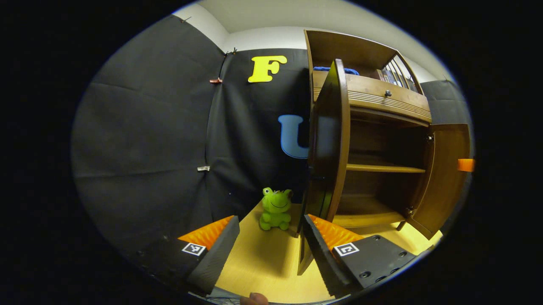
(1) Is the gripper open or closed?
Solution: It's open.
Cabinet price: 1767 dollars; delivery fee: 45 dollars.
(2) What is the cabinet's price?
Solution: The cabinet's price is 1767 dollars.
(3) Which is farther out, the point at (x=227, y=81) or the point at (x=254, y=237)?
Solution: point at (x=227, y=81)
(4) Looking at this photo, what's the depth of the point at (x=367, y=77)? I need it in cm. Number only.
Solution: 33.2
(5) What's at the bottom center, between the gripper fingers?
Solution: A green frog toy.
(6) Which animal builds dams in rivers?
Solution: The beaver.
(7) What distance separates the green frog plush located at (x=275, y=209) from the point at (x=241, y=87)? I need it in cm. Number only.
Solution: 90.9
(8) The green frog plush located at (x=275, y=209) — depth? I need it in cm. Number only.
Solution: 53.9
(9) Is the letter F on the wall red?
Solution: No, the letter F is yellow.
